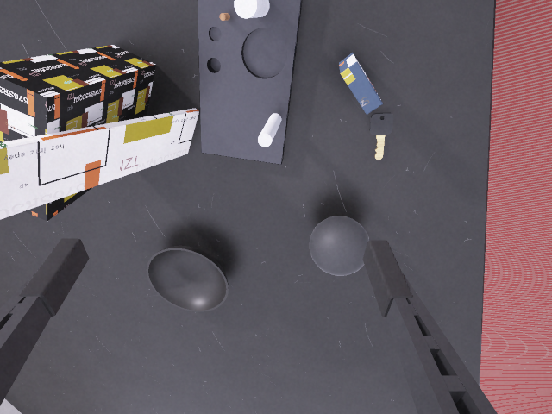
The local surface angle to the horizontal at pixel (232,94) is 0 degrees.
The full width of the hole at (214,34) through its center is 1.2 cm.
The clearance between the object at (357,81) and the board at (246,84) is 4.0 cm.
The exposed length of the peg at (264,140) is 6.1 cm.
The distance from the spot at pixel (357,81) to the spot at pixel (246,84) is 11.1 cm.
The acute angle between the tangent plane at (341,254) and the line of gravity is 69 degrees.
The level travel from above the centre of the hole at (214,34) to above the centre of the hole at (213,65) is 2.6 cm.
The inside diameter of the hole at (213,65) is 1.4 cm.
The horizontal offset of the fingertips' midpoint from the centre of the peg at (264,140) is 2.4 cm.
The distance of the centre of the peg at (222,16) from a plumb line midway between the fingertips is 9.2 cm.
